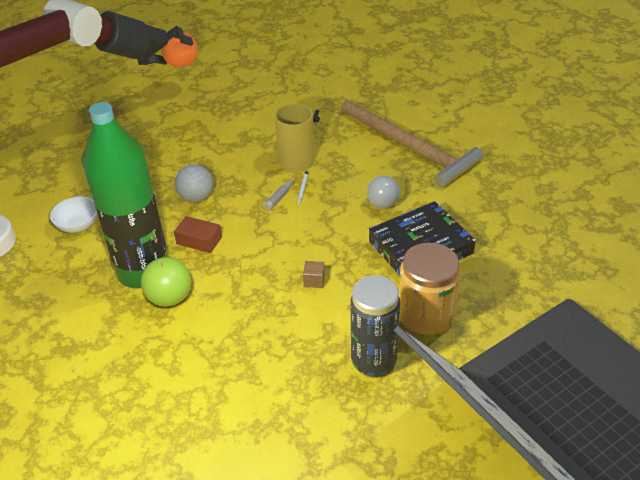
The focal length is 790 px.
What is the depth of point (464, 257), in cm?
127.9
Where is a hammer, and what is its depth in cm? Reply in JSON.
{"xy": [417, 145], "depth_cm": 146.7}
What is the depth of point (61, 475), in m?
1.020
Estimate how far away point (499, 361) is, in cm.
111.4
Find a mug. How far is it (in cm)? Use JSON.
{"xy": [295, 137], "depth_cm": 140.3}
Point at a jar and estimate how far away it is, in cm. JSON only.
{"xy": [374, 325], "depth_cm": 103.5}
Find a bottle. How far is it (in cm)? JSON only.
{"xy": [122, 196], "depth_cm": 112.6}
